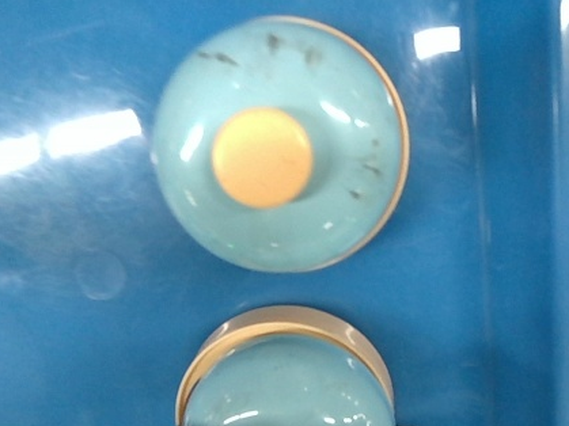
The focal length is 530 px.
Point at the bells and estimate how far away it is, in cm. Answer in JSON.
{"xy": [281, 143], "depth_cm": 10.3}
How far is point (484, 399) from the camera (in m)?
0.160
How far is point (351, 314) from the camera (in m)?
0.156
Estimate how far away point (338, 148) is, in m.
0.108
